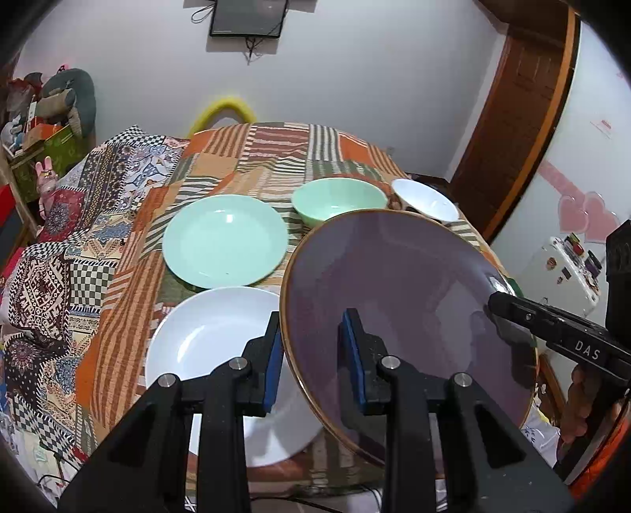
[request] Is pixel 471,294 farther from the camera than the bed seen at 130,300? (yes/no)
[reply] no
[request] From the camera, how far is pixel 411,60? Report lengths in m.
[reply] 1.227 m
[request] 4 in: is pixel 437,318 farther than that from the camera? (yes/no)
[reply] yes
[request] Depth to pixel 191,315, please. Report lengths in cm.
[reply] 23.8 cm
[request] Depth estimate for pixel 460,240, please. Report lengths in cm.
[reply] 17.7 cm
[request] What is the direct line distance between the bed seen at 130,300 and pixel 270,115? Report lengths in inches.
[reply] 56.4 in
